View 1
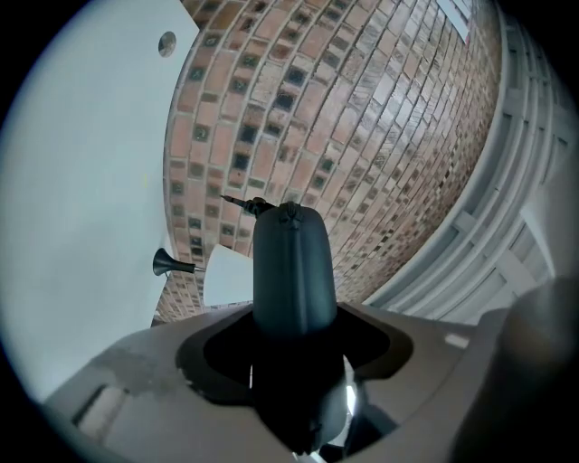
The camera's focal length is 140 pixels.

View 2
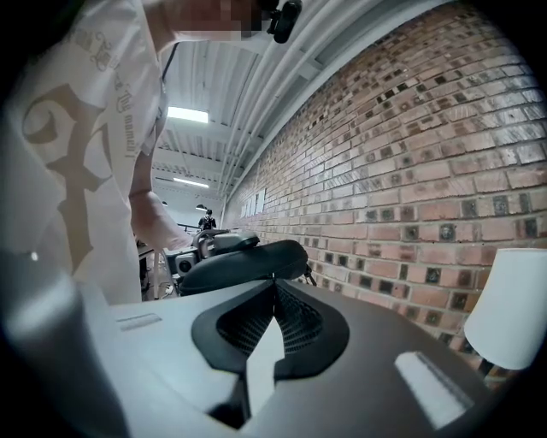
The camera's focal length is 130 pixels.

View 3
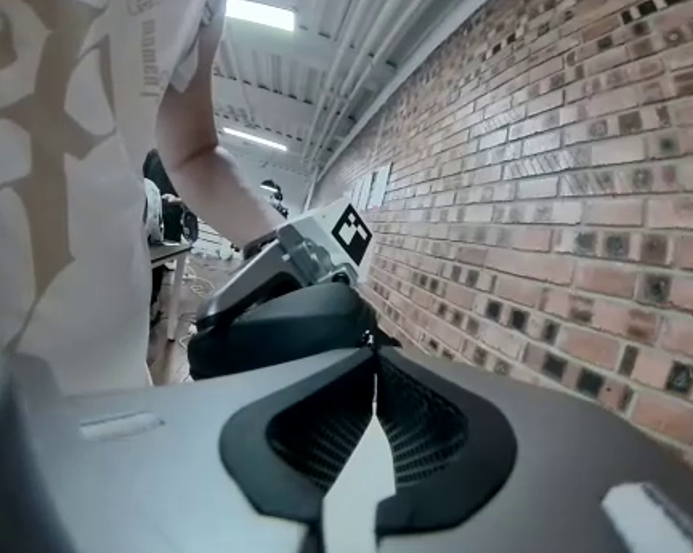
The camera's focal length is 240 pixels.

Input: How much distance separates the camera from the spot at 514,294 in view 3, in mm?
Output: 491 mm
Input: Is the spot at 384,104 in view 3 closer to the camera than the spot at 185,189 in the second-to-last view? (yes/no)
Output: yes
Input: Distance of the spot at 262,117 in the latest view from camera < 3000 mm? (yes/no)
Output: no
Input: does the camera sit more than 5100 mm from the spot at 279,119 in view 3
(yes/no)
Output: no
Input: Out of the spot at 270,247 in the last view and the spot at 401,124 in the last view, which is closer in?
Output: the spot at 270,247 in the last view
